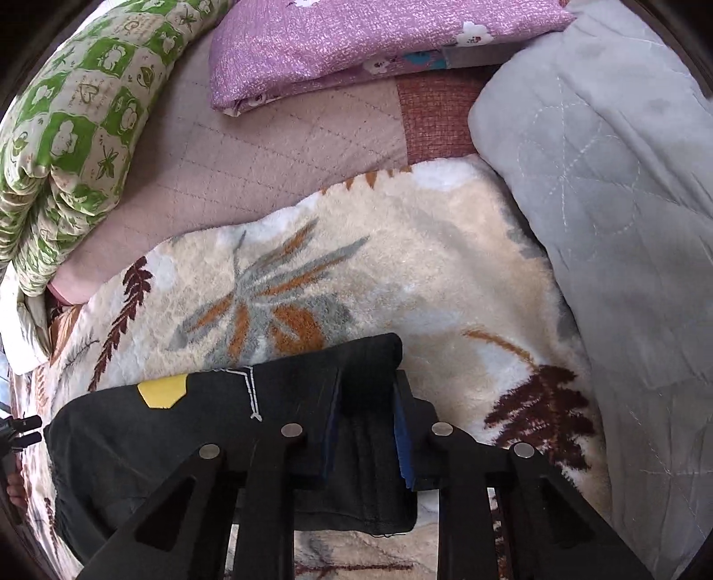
### Which is closer: point (336, 379), point (274, 298)?
Point (336, 379)

### Which is closer: point (277, 449), point (384, 532)?
Point (277, 449)

### At what distance from the camera does point (270, 242) appear?
0.208 m

### Estimate the camera's range to point (330, 260).
0.186 m

